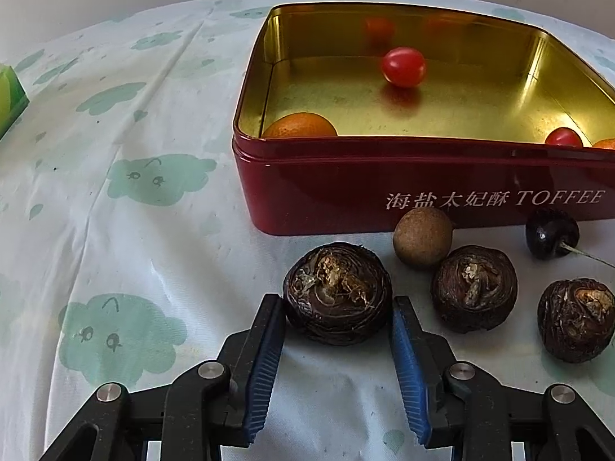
the move from the dark brown wrinkled fruit at pixel (337, 292) to the small orange fruit at pixel (297, 124) in camera left/right, up/down, forward/back?
A. left by 1.8 cm, down by 6.6 cm and forward by 4.0 cm
B. left by 1.8 cm, up by 6.6 cm and forward by 4.0 cm
B.
In comparison to the red tomato at pixel (403, 66), how is the dark brown wrinkled fruit at pixel (337, 292) placed relative to the camera: farther or closer?
A. closer
B. farther
A.
Does the dark brown wrinkled fruit at pixel (337, 292) have a width below 1 cm?
A. No
B. Yes
A.
